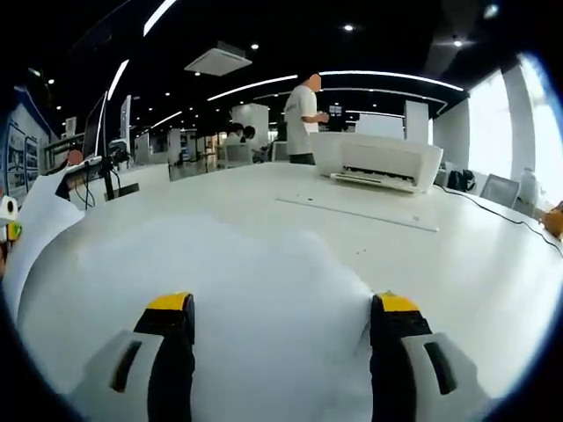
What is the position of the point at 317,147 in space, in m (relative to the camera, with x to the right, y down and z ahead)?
(0.112, -0.211, 0.557)

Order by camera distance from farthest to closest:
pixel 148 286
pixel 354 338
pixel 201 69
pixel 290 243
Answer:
pixel 201 69, pixel 290 243, pixel 148 286, pixel 354 338

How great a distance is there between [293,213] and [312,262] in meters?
0.13

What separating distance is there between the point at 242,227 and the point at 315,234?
92 millimetres

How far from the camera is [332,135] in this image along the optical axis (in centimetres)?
51.3

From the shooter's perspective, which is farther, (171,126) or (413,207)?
(171,126)

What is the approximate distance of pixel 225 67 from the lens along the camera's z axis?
2.48 metres

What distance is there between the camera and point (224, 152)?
2.72 m

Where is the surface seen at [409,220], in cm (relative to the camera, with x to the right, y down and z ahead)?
(20.7, 1.1, 25.1)

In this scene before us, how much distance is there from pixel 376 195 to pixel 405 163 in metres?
0.20

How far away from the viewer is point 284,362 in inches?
2.93

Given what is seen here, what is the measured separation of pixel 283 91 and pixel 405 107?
369.1 centimetres

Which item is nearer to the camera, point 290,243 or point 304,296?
point 304,296

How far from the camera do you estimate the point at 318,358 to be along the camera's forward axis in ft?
0.25

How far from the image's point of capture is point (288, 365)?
0.07 meters

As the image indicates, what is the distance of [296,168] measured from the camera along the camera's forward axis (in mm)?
810

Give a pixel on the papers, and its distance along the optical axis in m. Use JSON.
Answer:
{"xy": [220, 289], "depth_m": 0.128}

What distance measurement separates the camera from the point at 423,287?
115 mm
